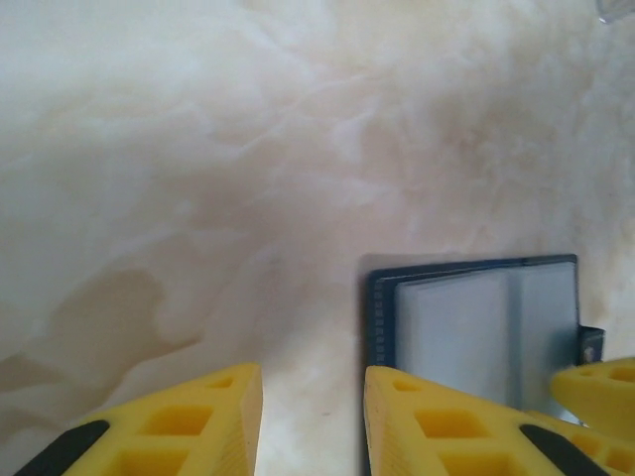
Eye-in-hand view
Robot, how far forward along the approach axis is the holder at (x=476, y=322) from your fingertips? Roughly 0.058 m.
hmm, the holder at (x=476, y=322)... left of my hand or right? Right.
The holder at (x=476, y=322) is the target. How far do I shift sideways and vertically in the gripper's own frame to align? 0.066 m right, 0.026 m down.
